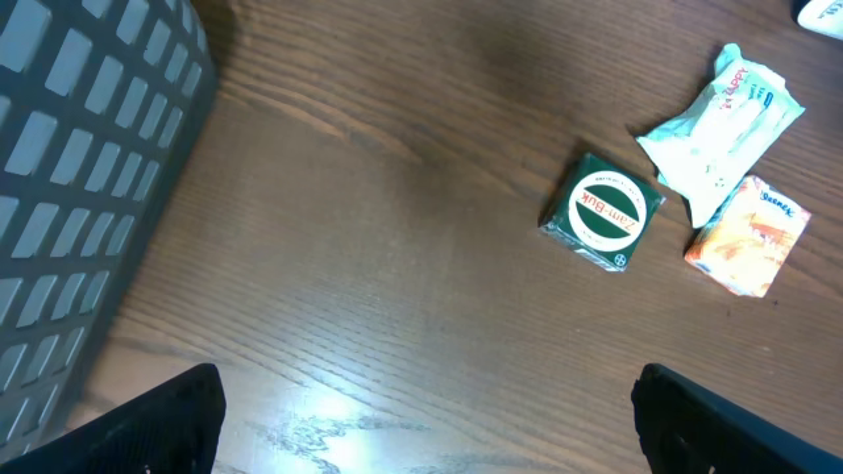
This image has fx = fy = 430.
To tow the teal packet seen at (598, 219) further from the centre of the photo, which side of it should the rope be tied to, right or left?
right
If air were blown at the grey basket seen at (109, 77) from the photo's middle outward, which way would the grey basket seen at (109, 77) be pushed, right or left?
left
